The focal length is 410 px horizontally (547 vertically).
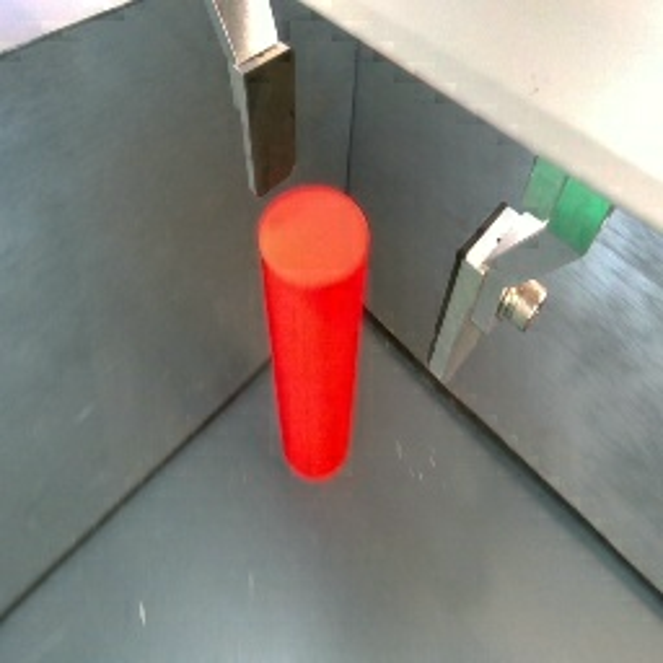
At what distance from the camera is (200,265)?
295 mm

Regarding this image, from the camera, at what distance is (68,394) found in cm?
25.2

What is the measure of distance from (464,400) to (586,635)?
12.8cm

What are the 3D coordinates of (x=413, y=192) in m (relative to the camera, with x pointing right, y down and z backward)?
(0.073, -0.087, -0.330)

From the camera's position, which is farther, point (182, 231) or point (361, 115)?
point (361, 115)

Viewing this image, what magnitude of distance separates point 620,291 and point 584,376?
1.85 inches

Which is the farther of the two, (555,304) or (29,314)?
(555,304)

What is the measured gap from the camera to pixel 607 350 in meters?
0.263

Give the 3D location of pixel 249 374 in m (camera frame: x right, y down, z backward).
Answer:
(-0.058, 0.023, -0.317)

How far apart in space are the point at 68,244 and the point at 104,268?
0.073ft

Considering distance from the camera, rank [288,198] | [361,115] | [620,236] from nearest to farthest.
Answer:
[288,198] < [620,236] < [361,115]

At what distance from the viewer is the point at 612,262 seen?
0.862 ft

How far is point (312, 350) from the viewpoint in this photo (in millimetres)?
197

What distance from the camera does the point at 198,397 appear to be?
0.296 m

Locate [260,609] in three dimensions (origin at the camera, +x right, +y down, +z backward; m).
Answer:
(-0.039, 0.127, -0.248)

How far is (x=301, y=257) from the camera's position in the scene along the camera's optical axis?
177mm

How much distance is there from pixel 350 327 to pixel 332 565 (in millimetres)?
131

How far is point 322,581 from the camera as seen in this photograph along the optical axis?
0.257 m

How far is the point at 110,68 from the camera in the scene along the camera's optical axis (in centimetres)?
26.0

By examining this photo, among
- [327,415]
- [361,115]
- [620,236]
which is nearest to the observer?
[327,415]

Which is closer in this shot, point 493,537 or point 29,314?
point 29,314

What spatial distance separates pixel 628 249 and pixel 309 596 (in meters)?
0.263

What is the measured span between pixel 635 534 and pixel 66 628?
0.353 meters
